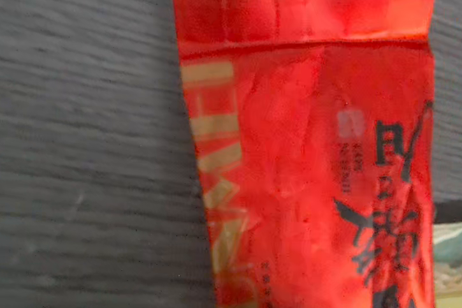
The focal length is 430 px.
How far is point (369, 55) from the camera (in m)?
0.084
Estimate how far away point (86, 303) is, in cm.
8.7
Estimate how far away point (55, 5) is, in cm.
8.3
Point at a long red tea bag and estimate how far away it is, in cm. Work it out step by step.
Location: (307, 185)
Opposite edges: (213, 283), (433, 277)
Span in pixels = sqrt((433 - 213)^2 + (283 - 277)^2) = 220 px
Actual span ≈ 4.6 cm
Depth = focal length * actual span / span in pixels = 430 * 4.6 / 220 = 9.0 cm
